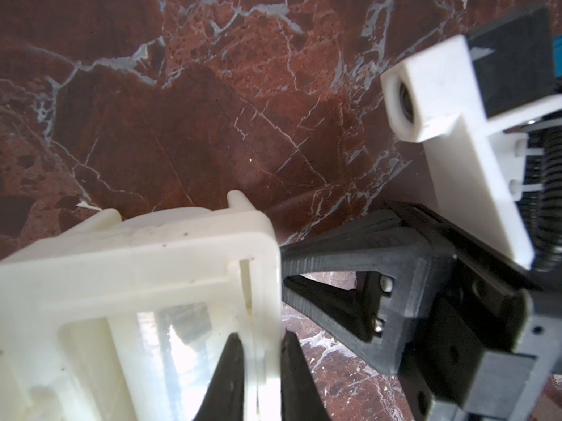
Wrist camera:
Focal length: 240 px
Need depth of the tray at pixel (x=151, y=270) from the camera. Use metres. 0.074 metres
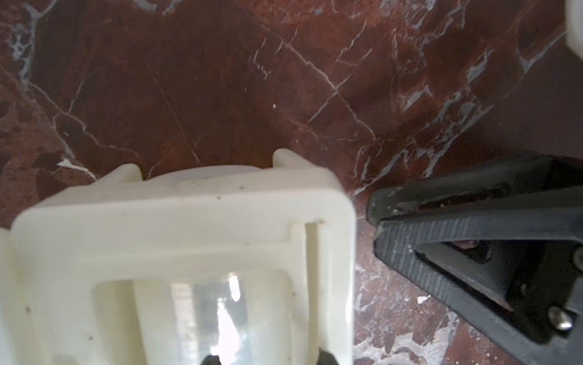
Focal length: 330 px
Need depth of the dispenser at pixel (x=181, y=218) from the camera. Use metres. 0.083 metres
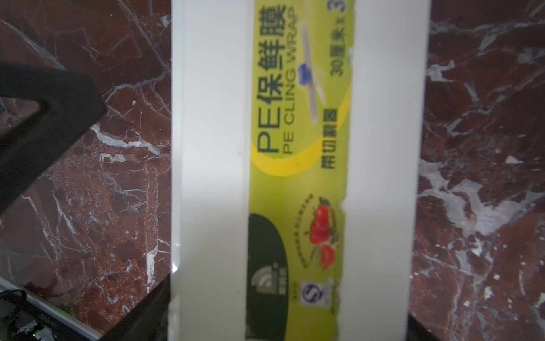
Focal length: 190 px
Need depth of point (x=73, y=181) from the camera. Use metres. 0.227 metres
